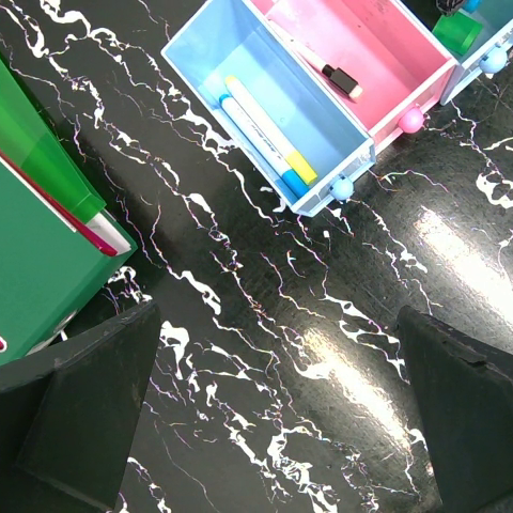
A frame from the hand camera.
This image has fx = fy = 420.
Question: How far must you still advance to be level with the white marker near (242, 95), in metres?
Answer: ~0.270 m

Question: Is the pink bin near (374, 40) inside 0.57 m of the manipulator's finger tips?
Answer: Yes

Question: Is the white marker near (242, 95) to the gripper's left or to its right?
Answer: Left

